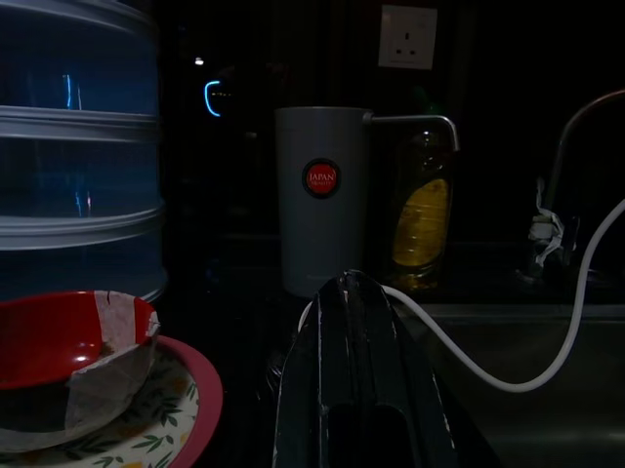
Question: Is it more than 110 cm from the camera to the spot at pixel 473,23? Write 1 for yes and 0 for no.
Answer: 0

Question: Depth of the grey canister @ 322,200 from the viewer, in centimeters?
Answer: 46.8 cm

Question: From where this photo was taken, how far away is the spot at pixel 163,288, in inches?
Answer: 19.0 in

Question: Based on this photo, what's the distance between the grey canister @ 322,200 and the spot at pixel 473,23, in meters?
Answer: 0.353 m

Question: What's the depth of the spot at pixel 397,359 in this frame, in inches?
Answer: 2.9 in

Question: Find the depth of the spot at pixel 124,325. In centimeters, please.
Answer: 30.7 cm

